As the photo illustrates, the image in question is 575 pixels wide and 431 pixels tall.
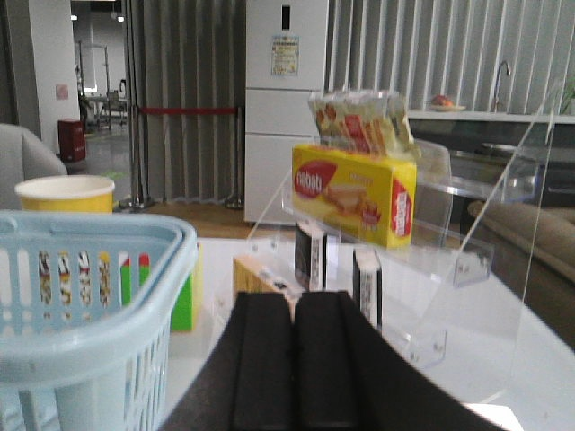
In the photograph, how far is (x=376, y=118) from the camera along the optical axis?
515mm

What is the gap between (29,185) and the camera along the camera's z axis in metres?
0.577

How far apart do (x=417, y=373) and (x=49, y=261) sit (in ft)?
1.394

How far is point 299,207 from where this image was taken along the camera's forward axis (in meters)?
0.619

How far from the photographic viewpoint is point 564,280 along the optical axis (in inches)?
44.07

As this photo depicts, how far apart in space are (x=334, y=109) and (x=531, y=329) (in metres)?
0.406

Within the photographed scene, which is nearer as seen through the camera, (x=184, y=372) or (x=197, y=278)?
(x=184, y=372)

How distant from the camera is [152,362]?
34.8 centimetres

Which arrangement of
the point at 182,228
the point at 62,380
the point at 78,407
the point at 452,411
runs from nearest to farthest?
the point at 452,411 → the point at 62,380 → the point at 78,407 → the point at 182,228

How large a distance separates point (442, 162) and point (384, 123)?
8.0 cm

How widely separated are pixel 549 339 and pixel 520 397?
151 millimetres

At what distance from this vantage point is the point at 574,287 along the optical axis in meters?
1.079

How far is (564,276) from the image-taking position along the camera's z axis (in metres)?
1.126

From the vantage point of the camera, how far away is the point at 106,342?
0.234 metres

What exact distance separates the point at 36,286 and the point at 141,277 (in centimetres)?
10.1

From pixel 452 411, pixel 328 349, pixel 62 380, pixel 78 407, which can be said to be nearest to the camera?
pixel 452 411

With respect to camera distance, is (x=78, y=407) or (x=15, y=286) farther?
(x=15, y=286)

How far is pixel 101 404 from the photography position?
10.10 inches

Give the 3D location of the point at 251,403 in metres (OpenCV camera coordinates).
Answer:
(-0.006, 0.033, 0.074)

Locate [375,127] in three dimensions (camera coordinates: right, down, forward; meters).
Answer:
(0.107, -0.091, 0.524)

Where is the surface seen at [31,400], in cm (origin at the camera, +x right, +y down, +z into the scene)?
(-13.6, 10.5, 24.1)

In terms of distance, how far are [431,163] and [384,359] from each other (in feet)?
1.447

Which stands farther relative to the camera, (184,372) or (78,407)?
(184,372)
